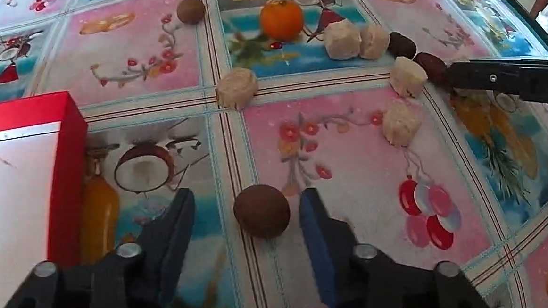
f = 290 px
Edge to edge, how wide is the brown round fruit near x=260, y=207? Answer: approx. 2.4 cm
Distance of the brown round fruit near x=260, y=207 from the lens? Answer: approx. 11.7 cm
